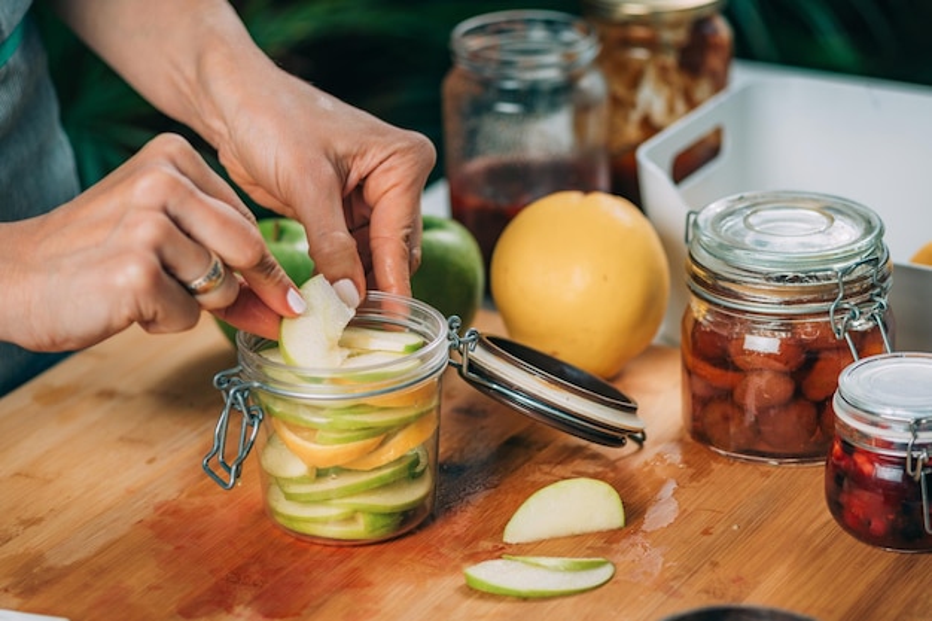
Check whether the width of the jar of pickled vegetables seen at x=384, y=417 is under 6 centimeters.
Nope

Guess the length of the jar of pickled vegetables seen at x=384, y=417. Measure in centimeters. Roughly is fine.
19

Give me a length estimate for the glass lid seen at x=785, y=233. Measure in centimeters. Roughly is fine.
10

How far does the camera sit from the jar of pickled vegetables seen at x=384, y=417? Measure in centimeters. Roughly is fine.
94

